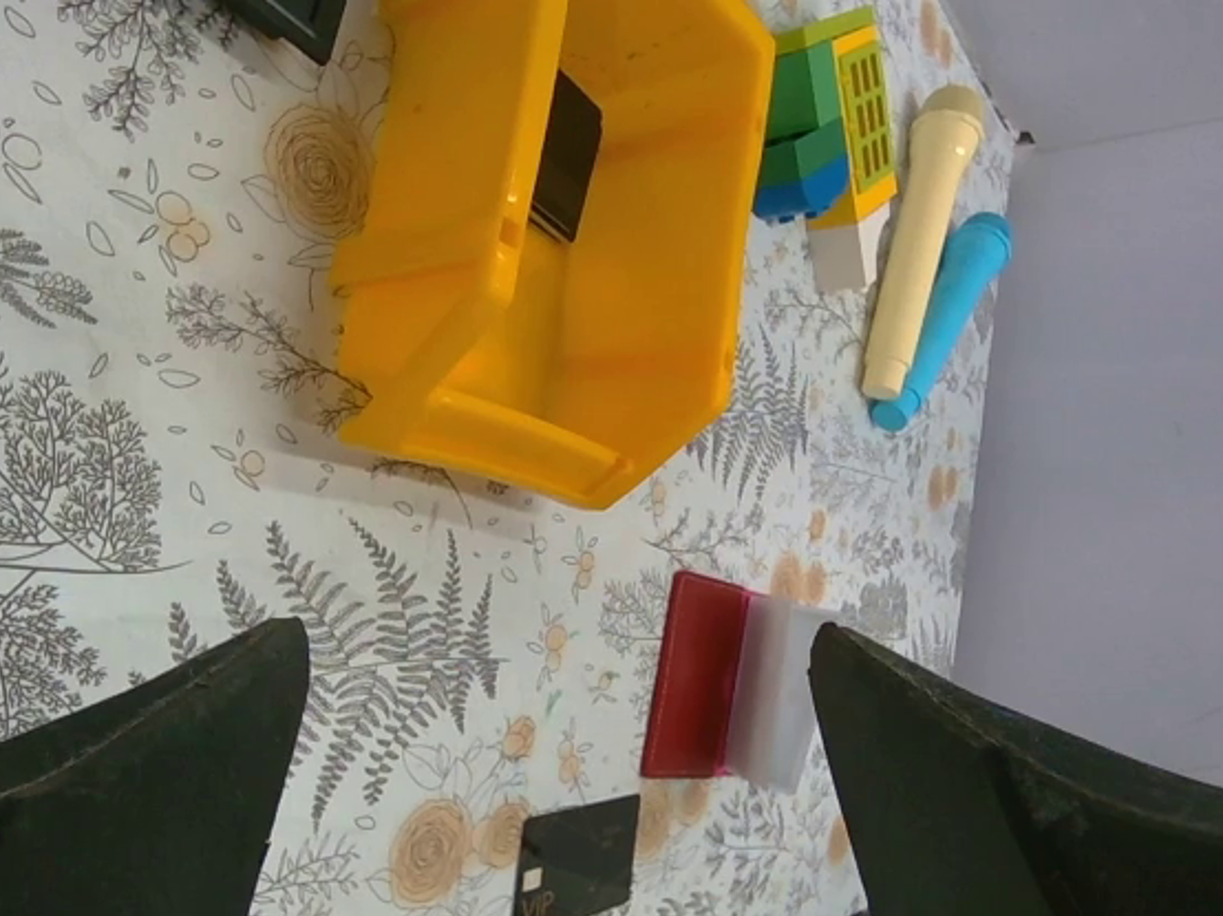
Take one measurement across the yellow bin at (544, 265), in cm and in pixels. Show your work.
Actual size ≈ 13.0 cm
Edge pixels: (363, 215), (742, 264)
Size in pixels = √((742 − 363)² + (264 − 215)²) = 382 px
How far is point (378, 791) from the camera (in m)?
0.30
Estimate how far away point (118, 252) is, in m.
0.22
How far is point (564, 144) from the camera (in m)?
0.33
